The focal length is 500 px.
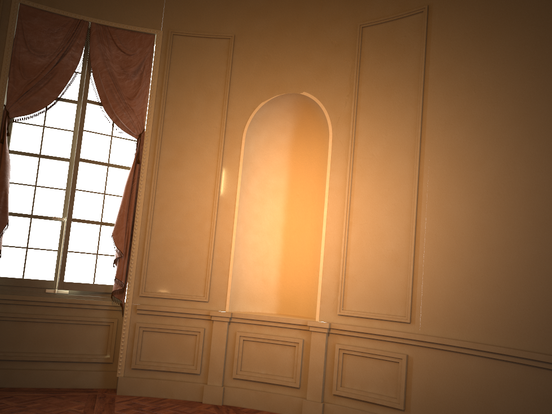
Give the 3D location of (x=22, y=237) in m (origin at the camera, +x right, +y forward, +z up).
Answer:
(-2.53, 5.07, -0.31)

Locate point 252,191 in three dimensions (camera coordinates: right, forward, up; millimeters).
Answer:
(-244, 5328, 160)

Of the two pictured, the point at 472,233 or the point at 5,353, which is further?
the point at 5,353

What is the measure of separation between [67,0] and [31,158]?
1.65 meters

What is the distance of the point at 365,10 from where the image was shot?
4.95 meters

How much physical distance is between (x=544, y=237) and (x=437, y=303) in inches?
39.3

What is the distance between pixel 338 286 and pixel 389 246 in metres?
0.62

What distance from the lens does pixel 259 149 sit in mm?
5415

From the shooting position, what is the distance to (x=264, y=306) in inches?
207

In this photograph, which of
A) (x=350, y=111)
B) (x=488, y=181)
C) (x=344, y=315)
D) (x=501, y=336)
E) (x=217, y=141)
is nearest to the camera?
(x=501, y=336)

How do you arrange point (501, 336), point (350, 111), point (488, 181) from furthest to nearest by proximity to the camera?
1. point (350, 111)
2. point (488, 181)
3. point (501, 336)

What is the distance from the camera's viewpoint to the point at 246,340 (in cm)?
485

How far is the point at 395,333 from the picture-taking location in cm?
413

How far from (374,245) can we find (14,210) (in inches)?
140

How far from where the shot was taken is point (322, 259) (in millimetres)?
4703

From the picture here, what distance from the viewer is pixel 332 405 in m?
4.37

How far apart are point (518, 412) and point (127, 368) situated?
353 centimetres

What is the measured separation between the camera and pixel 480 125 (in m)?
3.94

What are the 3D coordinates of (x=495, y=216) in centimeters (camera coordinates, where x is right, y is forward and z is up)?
(165, 371, -7)

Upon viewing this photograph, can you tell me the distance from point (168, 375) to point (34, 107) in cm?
295

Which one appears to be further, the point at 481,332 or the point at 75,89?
the point at 75,89

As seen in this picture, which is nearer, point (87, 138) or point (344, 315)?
point (344, 315)

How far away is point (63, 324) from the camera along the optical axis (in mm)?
5073
